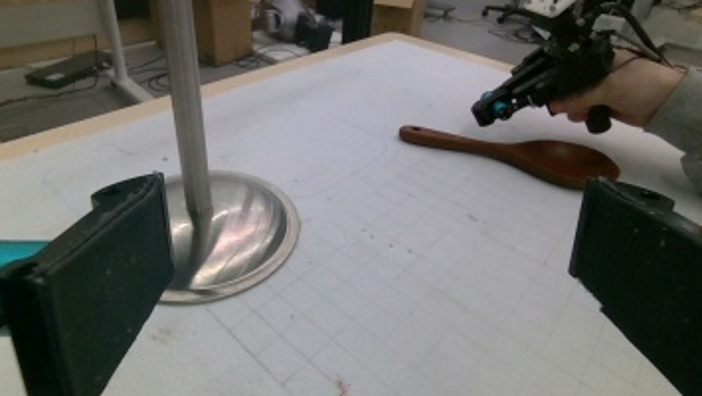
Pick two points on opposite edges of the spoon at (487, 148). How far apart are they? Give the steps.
Real span ≈ 22.0 cm
Edges: (400, 131), (617, 174)
Apparent span = √((617 - 400)² + (174 - 131)²) = 221 px
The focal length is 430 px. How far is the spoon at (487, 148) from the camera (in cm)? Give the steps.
Depth = focal length × real span / apparent span = 430 × 22.0 / 221 = 42.8 cm
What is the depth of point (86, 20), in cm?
184.6
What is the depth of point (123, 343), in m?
0.070
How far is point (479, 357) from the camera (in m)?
0.252
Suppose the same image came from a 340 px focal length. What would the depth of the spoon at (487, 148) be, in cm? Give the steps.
Depth = focal length × real span / apparent span = 340 × 22.0 / 221 = 33.8 cm
